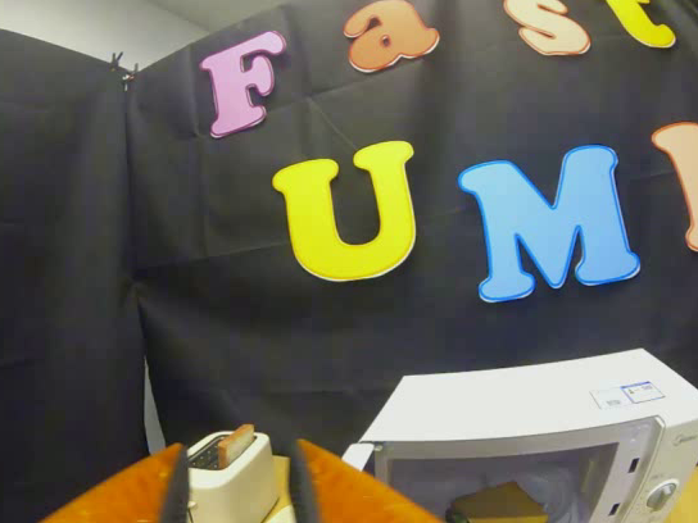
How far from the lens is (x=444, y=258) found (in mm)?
816

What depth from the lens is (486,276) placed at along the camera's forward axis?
784 mm

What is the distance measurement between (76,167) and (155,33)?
1.678 m

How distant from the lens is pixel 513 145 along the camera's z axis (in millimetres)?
777

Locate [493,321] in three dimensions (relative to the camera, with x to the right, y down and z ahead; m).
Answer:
(0.283, 0.124, 0.773)

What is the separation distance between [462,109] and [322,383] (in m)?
0.730

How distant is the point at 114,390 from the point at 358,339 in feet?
1.997

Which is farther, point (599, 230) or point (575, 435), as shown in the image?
point (599, 230)

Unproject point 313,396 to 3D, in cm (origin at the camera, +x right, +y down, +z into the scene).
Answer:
(-6.6, 33.7, 87.3)

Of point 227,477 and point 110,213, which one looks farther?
point 110,213

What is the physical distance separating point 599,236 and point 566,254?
0.085 meters

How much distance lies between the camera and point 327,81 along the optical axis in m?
0.936

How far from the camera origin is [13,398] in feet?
2.014

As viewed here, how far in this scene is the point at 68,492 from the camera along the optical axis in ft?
2.164

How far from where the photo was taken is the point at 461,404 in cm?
47.5

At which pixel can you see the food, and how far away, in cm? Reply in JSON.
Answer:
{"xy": [499, 508], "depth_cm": 41.5}

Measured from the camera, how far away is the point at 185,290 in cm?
99.9

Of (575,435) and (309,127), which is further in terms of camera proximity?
(309,127)

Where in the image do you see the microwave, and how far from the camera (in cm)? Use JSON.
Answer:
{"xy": [538, 446], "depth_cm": 34.2}
